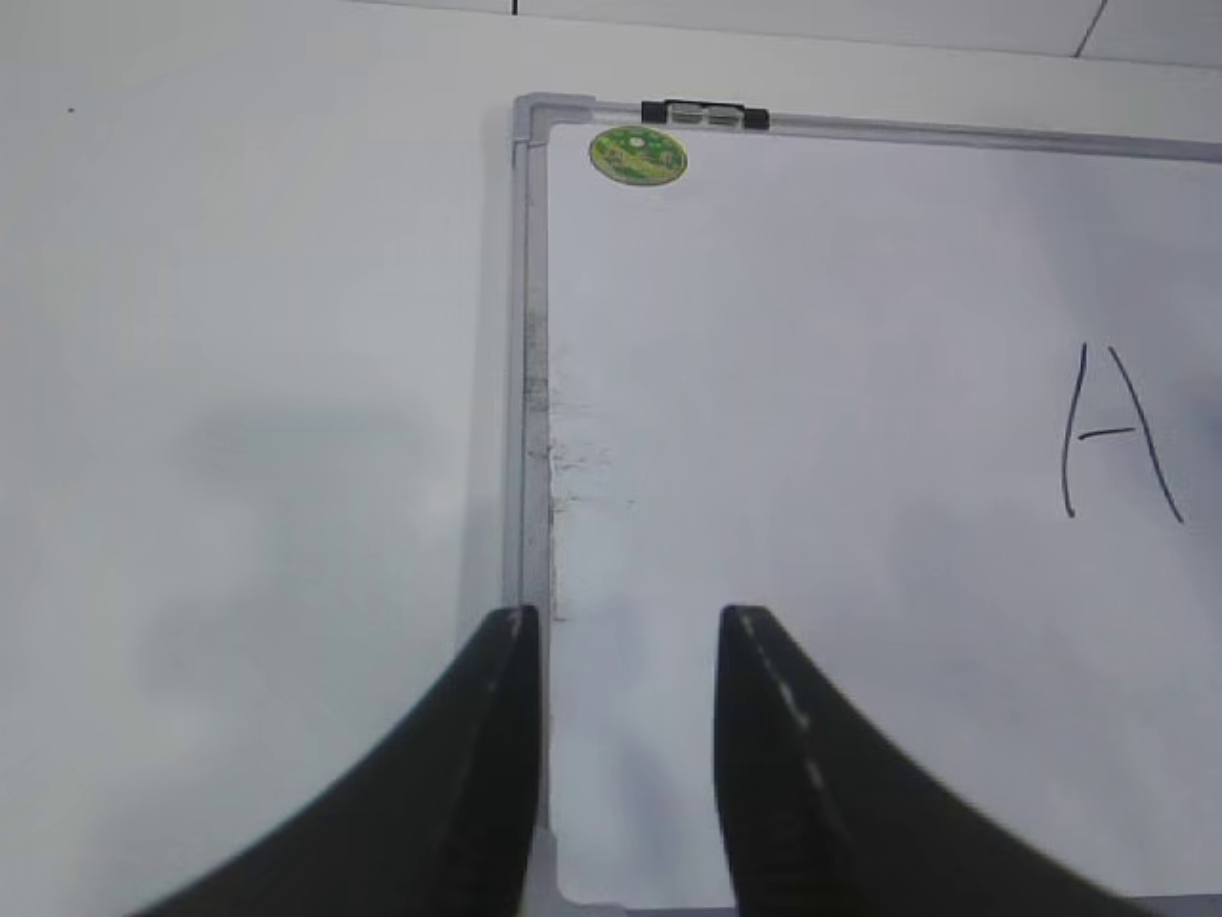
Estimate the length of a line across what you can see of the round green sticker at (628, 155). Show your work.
True size ≈ 5.1 cm
Endpoints: (590, 155), (686, 155)
Size in pixels = 686 − 590 = 96 px
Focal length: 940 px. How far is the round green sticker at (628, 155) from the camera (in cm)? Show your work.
Distance from the camera = focal length × true size / size in pixels = 940 × 5.1 / 96 = 49.9 cm
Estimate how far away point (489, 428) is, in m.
0.373
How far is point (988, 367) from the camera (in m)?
0.425
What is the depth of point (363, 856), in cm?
6.7
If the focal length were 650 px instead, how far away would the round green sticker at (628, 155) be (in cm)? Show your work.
Distance from the camera = focal length × true size / size in pixels = 650 × 5.1 / 96 = 34.5 cm
